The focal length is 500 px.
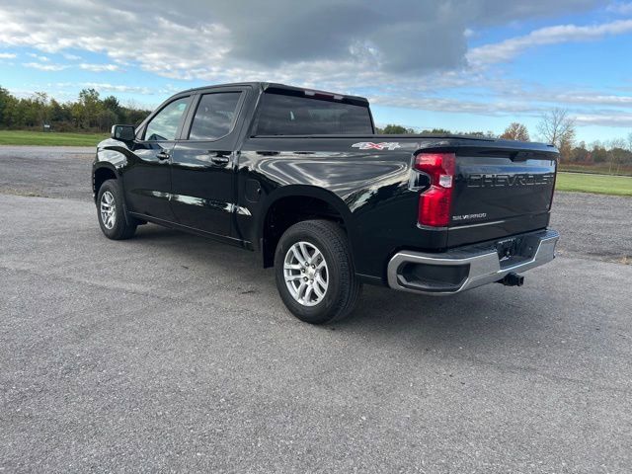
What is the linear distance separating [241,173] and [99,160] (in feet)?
10.6

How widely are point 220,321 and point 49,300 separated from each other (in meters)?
1.60

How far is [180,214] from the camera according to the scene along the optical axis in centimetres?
543

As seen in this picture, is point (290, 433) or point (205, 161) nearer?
point (290, 433)

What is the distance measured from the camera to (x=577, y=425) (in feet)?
9.16

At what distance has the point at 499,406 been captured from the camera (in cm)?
296

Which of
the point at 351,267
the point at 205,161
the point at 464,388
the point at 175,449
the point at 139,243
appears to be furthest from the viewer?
the point at 139,243

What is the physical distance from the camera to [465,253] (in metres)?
3.41

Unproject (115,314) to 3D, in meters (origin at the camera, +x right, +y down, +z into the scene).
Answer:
(-1.67, 0.64, 4.13)

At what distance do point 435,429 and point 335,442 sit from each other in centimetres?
58

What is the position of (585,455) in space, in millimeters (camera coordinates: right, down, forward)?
(1361, 1106, 2514)

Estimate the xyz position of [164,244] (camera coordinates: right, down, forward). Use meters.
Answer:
(-2.07, 0.10, 6.79)

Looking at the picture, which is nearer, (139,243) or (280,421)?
(280,421)

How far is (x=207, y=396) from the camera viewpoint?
2932 mm

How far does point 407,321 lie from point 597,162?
64.4m

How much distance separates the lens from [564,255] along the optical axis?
7355mm

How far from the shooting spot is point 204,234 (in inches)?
205

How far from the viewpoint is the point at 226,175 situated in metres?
4.71

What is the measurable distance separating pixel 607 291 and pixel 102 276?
5.46 metres

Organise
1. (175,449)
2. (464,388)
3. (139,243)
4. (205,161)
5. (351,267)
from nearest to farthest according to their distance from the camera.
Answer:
(175,449) < (464,388) < (351,267) < (205,161) < (139,243)

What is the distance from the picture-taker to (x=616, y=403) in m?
3.06

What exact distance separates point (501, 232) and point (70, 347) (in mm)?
3289

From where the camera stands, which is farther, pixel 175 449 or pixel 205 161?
pixel 205 161
